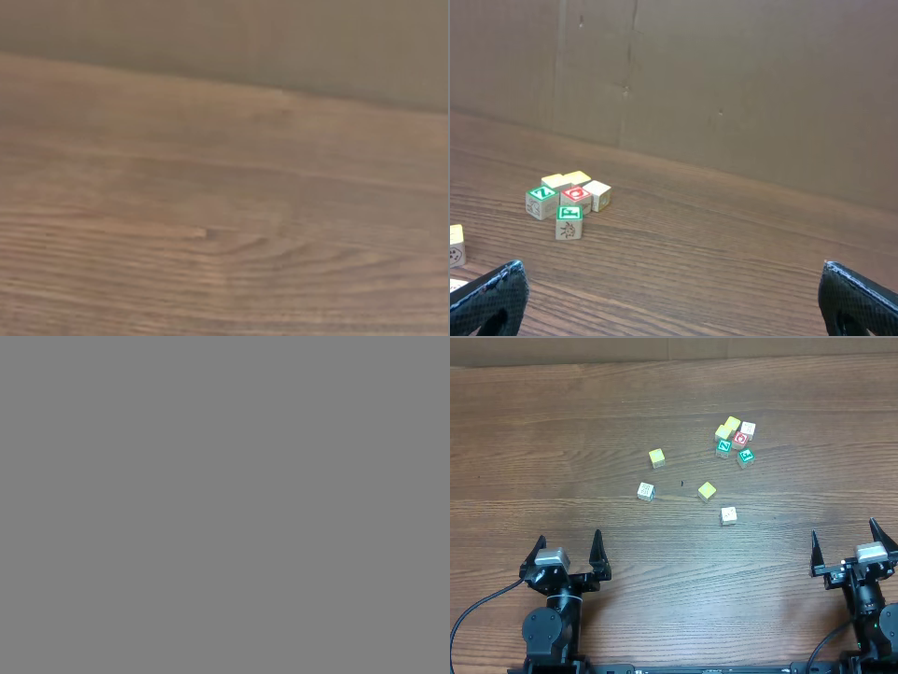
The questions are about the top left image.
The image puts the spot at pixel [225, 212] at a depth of 42.9 cm.
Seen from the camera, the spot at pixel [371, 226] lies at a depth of 41.8 cm.
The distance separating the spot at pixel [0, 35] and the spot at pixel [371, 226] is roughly 46.3 cm.
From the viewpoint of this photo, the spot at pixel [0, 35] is 68.4 cm away.
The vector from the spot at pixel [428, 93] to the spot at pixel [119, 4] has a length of 32.6 cm.
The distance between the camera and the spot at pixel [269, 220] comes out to 42.1 cm.
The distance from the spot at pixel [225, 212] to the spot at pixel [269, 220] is 3.2 cm.
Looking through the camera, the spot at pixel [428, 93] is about 59.1 cm away.
